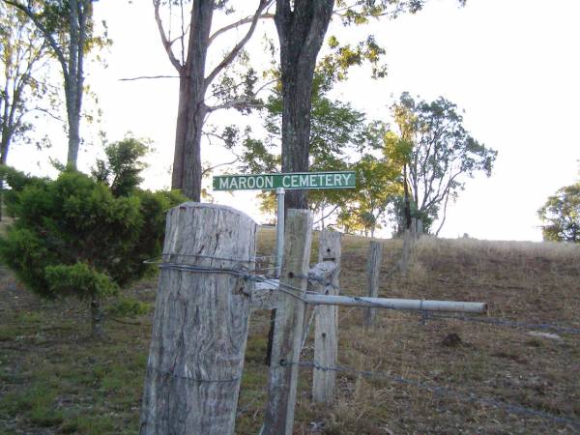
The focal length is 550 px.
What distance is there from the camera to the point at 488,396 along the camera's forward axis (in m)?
5.69

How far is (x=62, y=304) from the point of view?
33.2 feet

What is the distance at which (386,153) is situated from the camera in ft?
84.4

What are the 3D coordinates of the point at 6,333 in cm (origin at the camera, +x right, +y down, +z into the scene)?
(-398, 162, 766)

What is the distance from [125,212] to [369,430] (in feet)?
12.6

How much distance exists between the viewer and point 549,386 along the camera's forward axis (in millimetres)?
6141

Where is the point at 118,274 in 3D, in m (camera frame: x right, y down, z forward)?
(-2.24, 0.74, 7.14)

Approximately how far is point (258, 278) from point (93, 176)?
5117mm

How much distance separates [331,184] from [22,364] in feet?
14.3

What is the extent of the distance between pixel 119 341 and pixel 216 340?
587 cm

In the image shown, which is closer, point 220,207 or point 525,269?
point 220,207

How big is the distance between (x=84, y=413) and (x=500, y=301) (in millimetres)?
8943

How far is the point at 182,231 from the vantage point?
83.3 inches

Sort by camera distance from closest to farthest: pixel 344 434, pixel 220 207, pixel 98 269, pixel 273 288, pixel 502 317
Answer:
pixel 220 207, pixel 273 288, pixel 344 434, pixel 98 269, pixel 502 317

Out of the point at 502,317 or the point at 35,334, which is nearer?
the point at 35,334

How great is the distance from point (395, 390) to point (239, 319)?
4120mm

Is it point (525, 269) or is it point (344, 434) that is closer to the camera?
point (344, 434)

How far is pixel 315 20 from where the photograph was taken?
9.40 metres

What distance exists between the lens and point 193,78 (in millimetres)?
14867

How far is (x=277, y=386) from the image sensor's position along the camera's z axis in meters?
2.89

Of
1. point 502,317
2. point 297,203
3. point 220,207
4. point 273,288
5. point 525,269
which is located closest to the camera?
point 220,207

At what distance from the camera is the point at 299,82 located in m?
9.16

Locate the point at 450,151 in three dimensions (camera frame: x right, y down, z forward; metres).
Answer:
(12.21, -5.02, 41.44)
